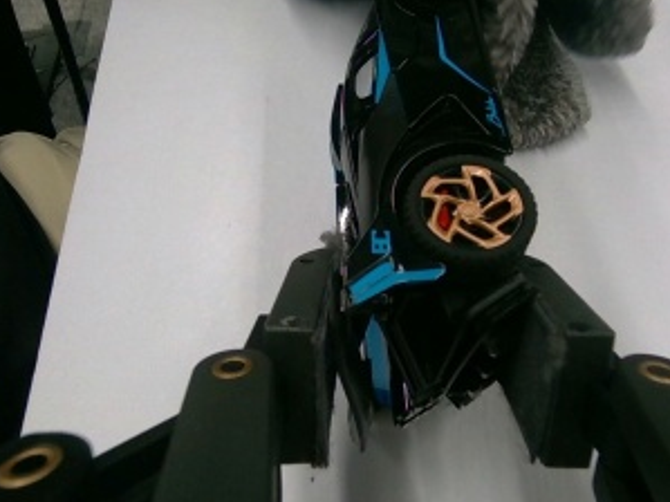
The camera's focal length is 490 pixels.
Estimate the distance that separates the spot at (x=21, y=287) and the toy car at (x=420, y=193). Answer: That's roughly 0.234m.
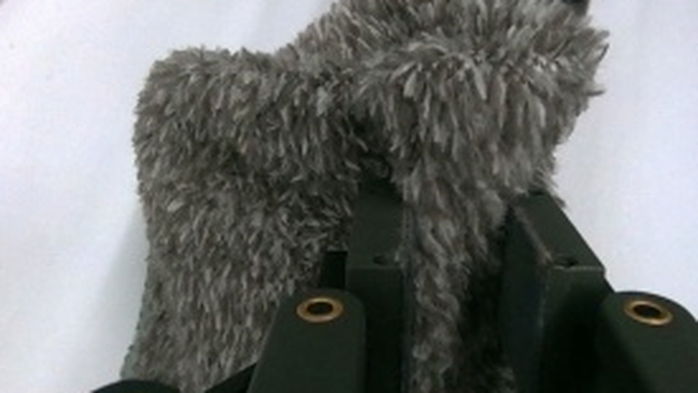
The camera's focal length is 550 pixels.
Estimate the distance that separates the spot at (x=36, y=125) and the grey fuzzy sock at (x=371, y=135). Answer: That's roughly 0.166m.
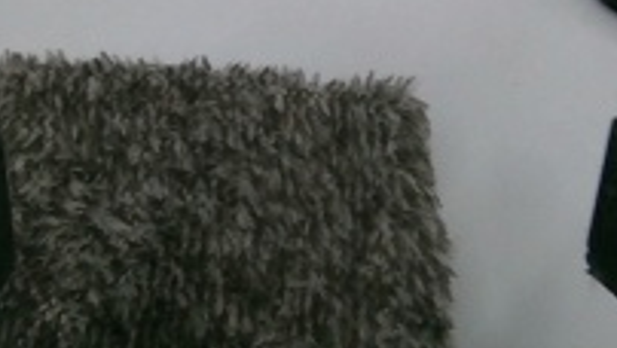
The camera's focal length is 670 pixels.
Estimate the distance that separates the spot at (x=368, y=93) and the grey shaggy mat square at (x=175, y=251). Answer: That's roughly 0.050m.
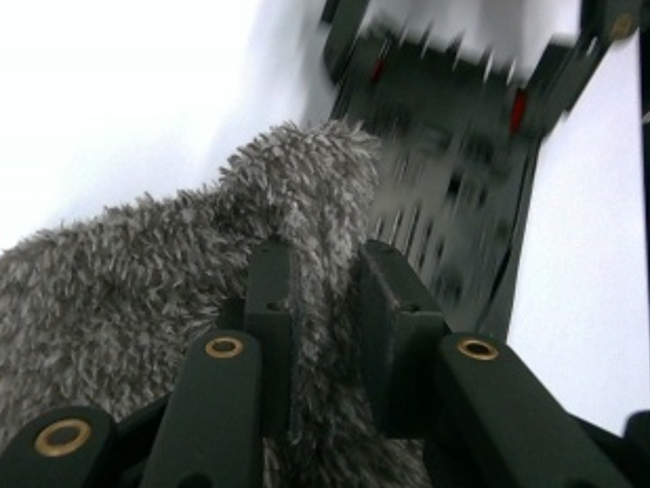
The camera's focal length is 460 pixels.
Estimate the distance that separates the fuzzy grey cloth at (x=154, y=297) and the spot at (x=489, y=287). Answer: That's roughly 0.102m.
